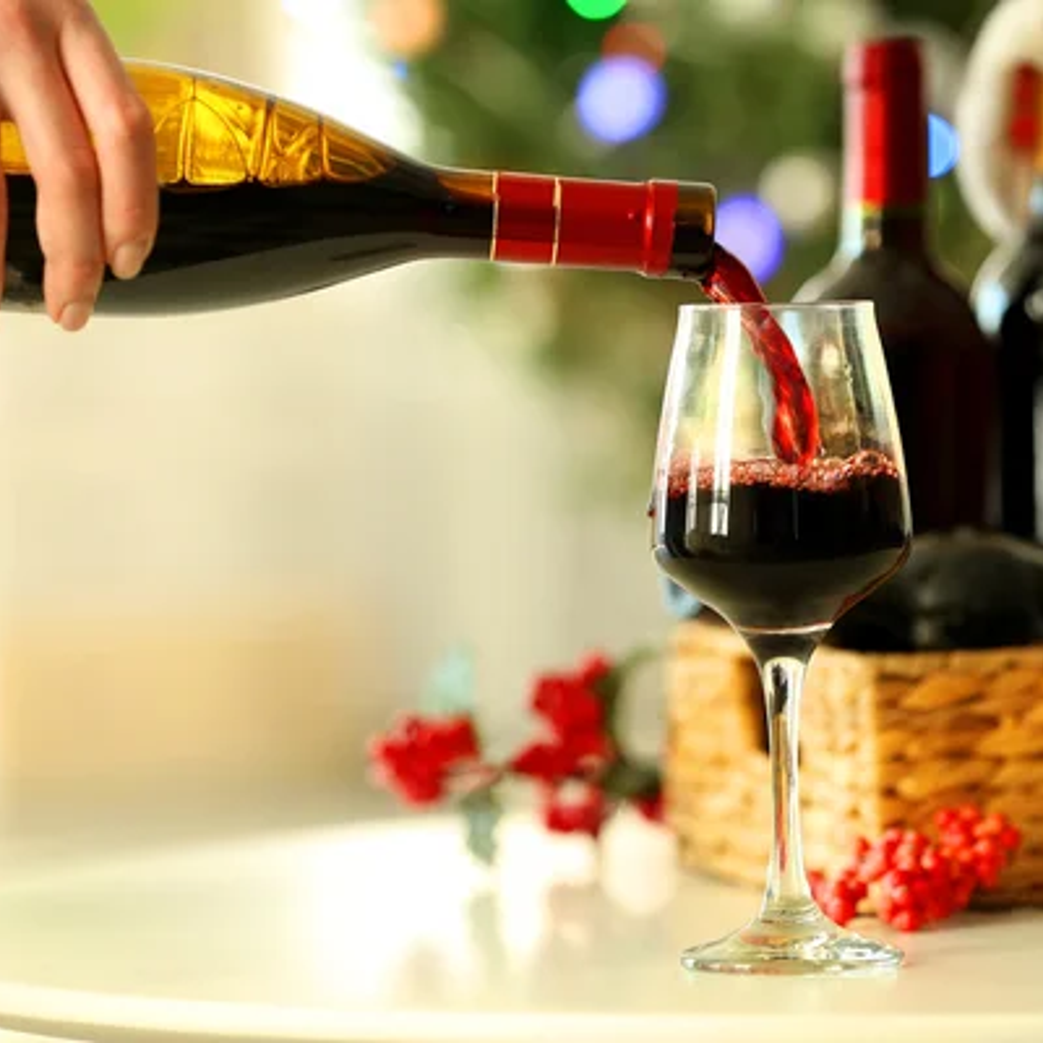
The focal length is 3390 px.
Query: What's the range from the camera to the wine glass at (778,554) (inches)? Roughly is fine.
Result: 41
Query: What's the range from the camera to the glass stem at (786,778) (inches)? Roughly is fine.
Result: 41
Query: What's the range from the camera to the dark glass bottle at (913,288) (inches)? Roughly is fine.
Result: 49
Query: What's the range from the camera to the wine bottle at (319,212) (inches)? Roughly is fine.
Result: 44
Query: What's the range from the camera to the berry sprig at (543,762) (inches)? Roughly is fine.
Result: 52
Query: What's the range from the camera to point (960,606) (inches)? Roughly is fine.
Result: 46
